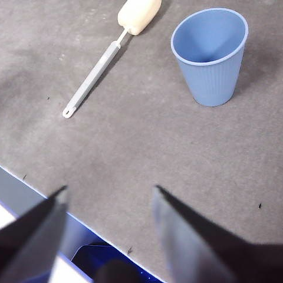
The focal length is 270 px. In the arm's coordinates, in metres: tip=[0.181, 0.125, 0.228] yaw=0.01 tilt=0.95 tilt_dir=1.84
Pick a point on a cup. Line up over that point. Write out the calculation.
Cup: pixel (212, 56)
Where the gripper would land: (172, 254)
Error right in the picture ≈ 0.086 m
Error up in the picture ≈ 0.244 m
Picture right, in the arm's axes = (cos(yaw), sin(yaw)) = (cos(0.01), sin(0.01)) = (1.000, 0.010)
Picture up, in the arm's axes = (-sin(yaw), cos(yaw)) = (-0.010, 1.000)
Move = error right × picture right + error up × picture up = 0.086 × (1.000, 0.010) + 0.244 × (-0.010, 1.000) = (0.084, 0.245) m
Target = tip + move = (0.181, 0.125) + (0.084, 0.245) = (0.265, 0.370) m
Distance to move = √(0.084² + 0.245²) = 0.259 m
Already lined up (within 0.02 m)? 0.259 ≥ 0.02, so no
